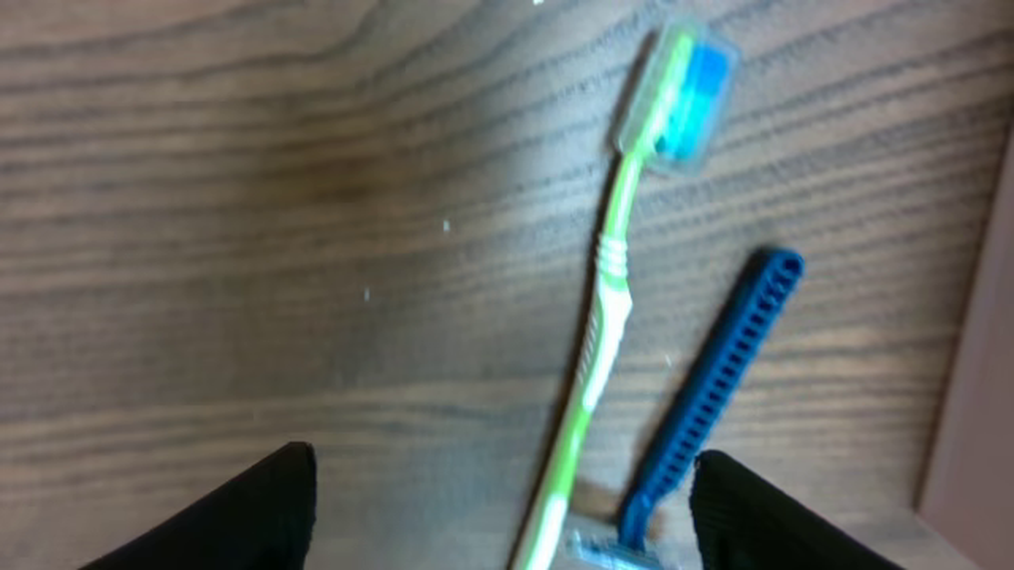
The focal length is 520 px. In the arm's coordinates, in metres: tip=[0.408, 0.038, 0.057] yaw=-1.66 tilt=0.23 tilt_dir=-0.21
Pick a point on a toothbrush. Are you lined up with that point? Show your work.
Toothbrush: pixel (685, 81)
Going straight down, the gripper lands at: (500, 346)
Gap right in the picture: about 0.046 m
Gap up in the picture: about 0.077 m
Picture right, in the arm's axes = (cos(yaw), sin(yaw)) = (cos(-1.66), sin(-1.66)) = (-0.089, -0.996)
Picture up, in the arm's axes = (-sin(yaw), cos(yaw)) = (0.996, -0.089)
Move = gap right * picture right + gap up * picture up = 0.046 * (-0.089, -0.996) + 0.077 * (0.996, -0.089) = (0.073, -0.053) m
Target = tip + move = (0.408, 0.038) + (0.073, -0.053) = (0.481, -0.015) m
Length of the move = sqrt(0.073^2 + (-0.053)^2) = 0.090 m
Lined up (within 0.02 m)? 0.090 >= 0.02, so no
